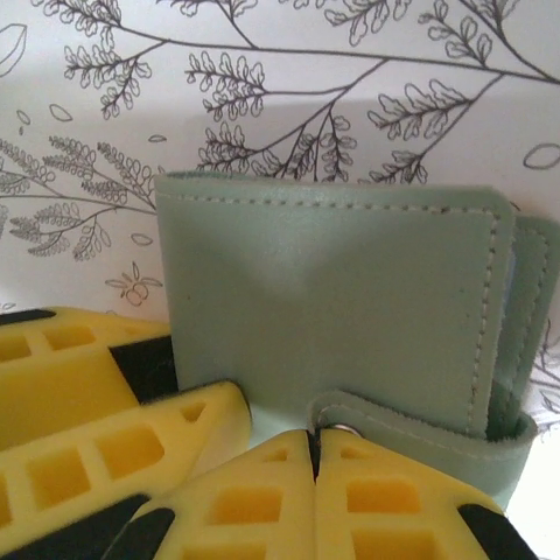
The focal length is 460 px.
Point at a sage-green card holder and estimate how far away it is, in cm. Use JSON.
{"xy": [377, 309], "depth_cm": 8.2}
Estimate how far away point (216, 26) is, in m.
0.092
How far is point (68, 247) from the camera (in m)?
0.131
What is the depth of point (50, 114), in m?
0.115
